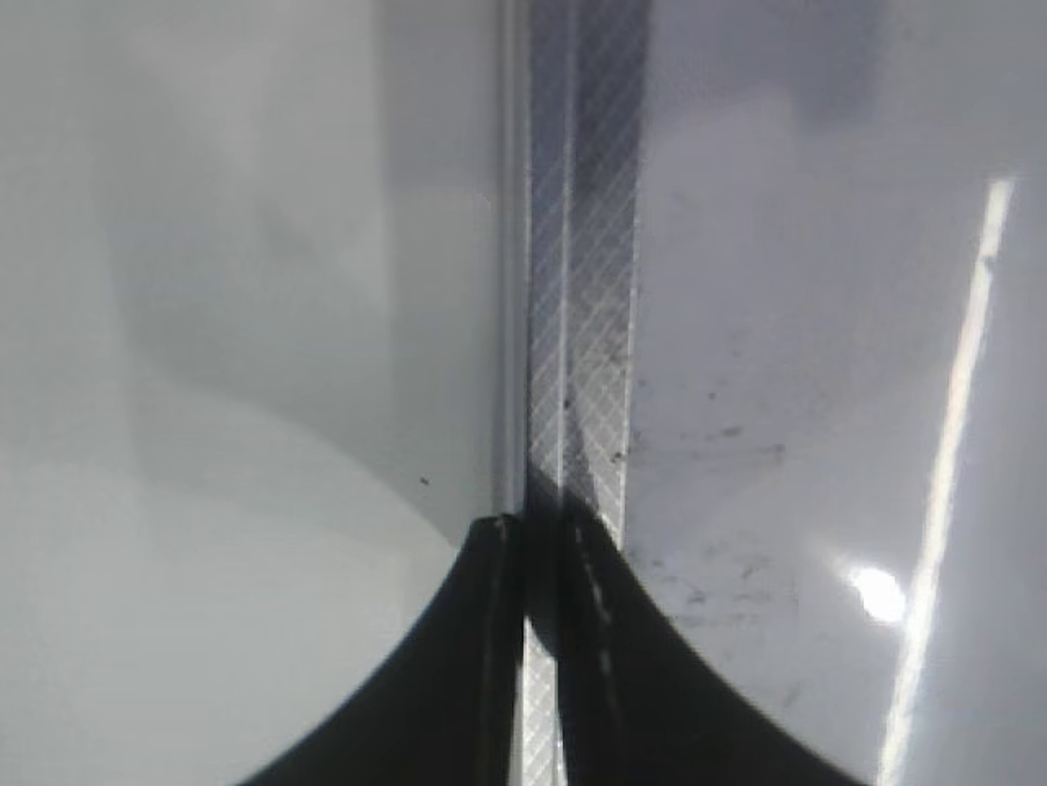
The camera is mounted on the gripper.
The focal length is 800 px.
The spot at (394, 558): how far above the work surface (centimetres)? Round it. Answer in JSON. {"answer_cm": 0}
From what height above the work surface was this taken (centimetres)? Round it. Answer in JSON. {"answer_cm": 11}
